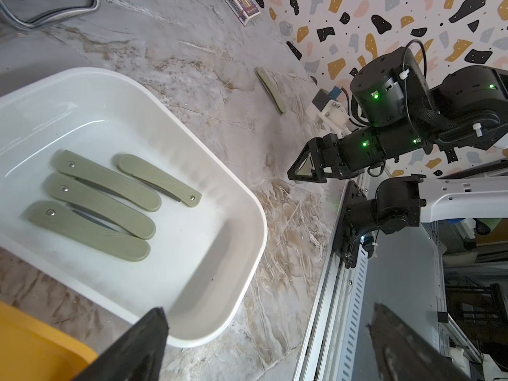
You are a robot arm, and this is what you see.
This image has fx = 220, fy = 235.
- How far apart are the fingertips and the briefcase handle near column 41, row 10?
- 37.5 centimeters.
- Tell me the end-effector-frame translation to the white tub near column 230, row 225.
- Left: 5.2 centimeters, down: 8.8 centimeters and forward: 18.8 centimeters.
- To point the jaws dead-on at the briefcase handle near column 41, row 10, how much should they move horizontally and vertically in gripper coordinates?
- Left: 24.9 centimeters and up: 14.4 centimeters.
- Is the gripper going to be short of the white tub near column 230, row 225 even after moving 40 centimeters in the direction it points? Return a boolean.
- False
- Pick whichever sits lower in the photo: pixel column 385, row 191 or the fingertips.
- The fingertips.
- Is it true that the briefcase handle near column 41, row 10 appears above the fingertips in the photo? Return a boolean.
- True.
